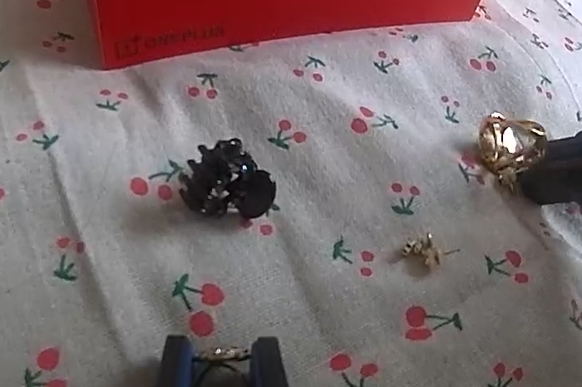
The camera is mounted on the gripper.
Question: Looking at the picture, what's the actual width of the small black hair clip?
Answer: Around 2.5 centimetres

Question: What's the z-distance of the small black hair clip from the camera?
Answer: Around 14.1 centimetres

